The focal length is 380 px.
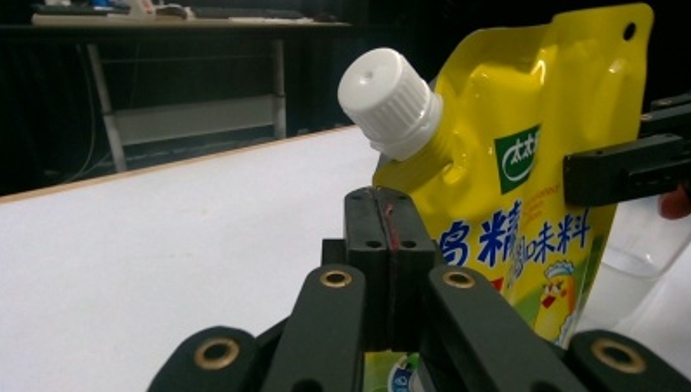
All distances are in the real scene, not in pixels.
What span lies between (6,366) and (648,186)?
0.349 m

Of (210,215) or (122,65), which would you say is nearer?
(210,215)

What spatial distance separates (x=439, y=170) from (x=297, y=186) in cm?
32.7

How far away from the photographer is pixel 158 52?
150.1 centimetres

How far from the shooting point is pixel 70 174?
1.611 metres

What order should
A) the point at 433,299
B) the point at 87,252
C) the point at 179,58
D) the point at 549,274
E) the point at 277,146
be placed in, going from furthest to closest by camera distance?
the point at 179,58
the point at 277,146
the point at 87,252
the point at 549,274
the point at 433,299

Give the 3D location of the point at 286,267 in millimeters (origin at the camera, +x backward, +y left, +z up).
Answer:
(-318, 50, -61)

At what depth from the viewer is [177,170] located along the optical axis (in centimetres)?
46.1

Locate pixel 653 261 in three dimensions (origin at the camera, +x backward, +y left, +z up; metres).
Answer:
(-0.356, -0.290, -0.061)

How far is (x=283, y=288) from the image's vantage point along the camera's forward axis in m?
0.296

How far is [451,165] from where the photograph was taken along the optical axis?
129 mm

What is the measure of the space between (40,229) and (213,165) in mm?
193

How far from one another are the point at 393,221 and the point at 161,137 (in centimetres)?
178.2

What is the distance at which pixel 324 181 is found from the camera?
0.460 metres

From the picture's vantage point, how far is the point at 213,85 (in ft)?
5.481

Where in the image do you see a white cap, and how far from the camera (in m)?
[390,98], 0.110 m

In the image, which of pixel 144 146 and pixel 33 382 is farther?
pixel 144 146

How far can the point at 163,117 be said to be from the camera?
1.618 metres
